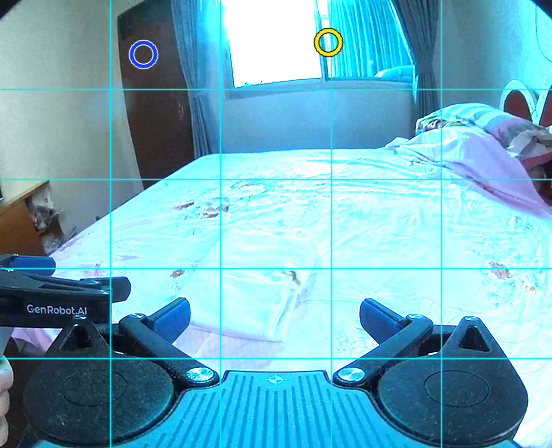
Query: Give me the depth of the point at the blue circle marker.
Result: 6.2 ft.
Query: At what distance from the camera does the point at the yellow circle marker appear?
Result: 5.8 ft.
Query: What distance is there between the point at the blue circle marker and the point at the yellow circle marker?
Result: 6.0 ft.
